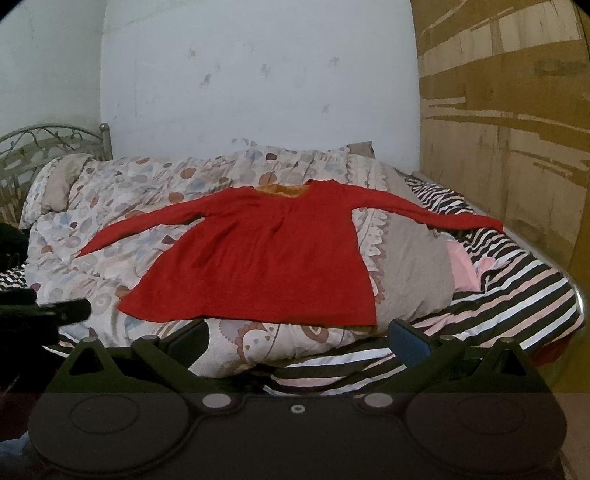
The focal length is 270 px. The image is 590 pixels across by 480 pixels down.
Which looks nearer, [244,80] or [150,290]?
[150,290]

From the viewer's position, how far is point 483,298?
0.374m

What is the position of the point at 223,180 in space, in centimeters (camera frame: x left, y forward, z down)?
(25.3, 88.9, -25.0)

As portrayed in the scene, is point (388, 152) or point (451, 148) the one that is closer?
point (451, 148)

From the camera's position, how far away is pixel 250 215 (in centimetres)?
62.3

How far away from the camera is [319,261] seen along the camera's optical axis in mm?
395

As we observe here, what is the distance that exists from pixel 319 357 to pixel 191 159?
916 millimetres

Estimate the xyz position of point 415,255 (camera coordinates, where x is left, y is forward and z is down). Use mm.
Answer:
(-193, 429, 1)

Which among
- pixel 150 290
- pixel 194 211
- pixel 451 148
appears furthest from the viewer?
pixel 451 148

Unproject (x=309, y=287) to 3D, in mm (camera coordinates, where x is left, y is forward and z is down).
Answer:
(-15, 349, 41)

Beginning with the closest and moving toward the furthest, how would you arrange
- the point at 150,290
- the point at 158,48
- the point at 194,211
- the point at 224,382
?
the point at 224,382, the point at 150,290, the point at 194,211, the point at 158,48

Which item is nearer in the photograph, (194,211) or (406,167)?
(194,211)

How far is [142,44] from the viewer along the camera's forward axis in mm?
1367

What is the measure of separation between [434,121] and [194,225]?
1.393m

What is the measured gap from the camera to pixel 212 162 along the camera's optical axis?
3.059ft

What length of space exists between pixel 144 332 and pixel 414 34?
2.063 m

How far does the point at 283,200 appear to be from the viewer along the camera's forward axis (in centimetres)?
69.4

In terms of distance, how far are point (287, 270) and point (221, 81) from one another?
5.580 ft

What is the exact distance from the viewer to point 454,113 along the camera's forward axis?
1038 mm

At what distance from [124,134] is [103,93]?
18.29 inches

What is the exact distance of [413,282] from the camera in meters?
0.368

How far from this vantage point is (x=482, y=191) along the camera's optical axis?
2.979 ft

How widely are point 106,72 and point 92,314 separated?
2.252 metres
